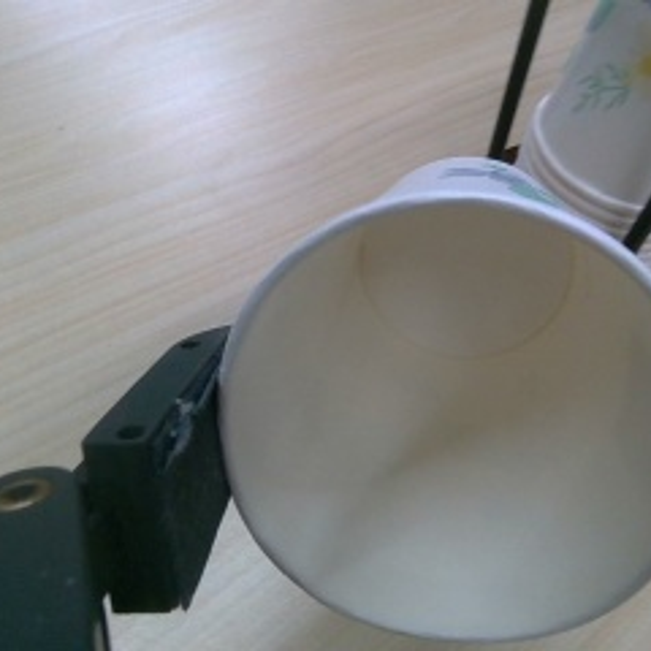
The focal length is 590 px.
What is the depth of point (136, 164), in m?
0.26
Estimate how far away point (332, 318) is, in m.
0.11
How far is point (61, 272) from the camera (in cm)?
22.1
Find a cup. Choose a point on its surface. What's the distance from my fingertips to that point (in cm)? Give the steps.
Where the fingertips would meet: pixel (436, 359), depth ~ 11.2 cm
Cup: pixel (467, 386), depth ~ 11.7 cm
Forward = object depth - fingertip depth = 11.7 - 11.2 = 0.5 cm
Right of the fingertips ~ 0.7 cm
Down from the fingertips ~ 0.6 cm
Distance = sqrt(forward**2 + right**2 + down**2) = sqrt(0.5**2 + 0.7**2 + 0.6**2) = 1.0 cm
